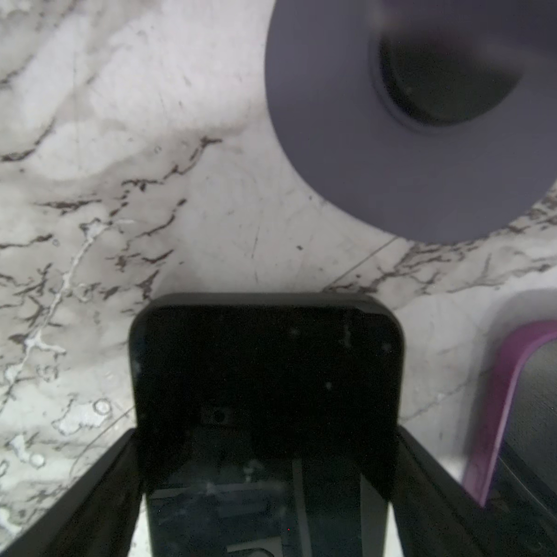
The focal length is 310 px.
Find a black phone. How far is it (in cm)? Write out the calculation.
Position in the image: (265, 378)
Opposite edges: (137, 425), (396, 425)
Size in pixels = 396 - 137 = 259 px
Actual size ≈ 6.6 cm
Depth = focal length × actual size / size in pixels = 310 × 6.6 / 259 = 7.9 cm
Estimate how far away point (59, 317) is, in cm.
8.3
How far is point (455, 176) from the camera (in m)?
0.073
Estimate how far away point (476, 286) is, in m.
0.079
